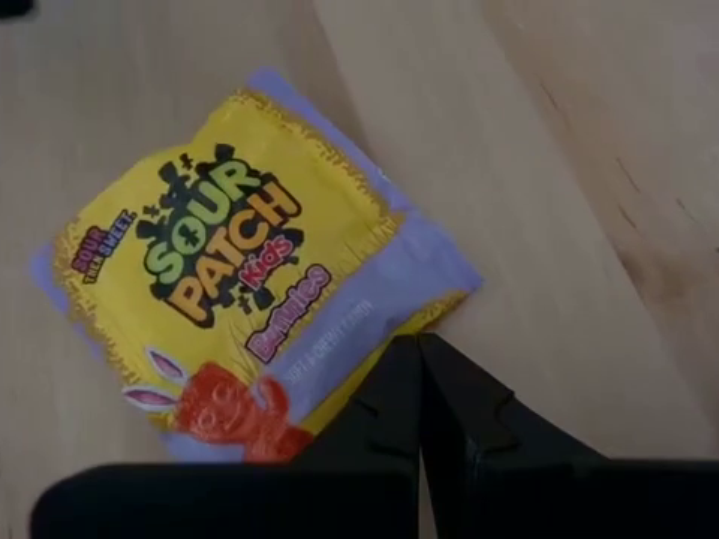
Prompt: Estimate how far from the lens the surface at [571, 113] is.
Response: 4.9 inches

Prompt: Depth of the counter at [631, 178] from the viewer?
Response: 4.7 inches

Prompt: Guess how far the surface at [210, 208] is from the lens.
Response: 4.5 inches

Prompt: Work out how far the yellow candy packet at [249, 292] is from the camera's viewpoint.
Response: 4.3 inches

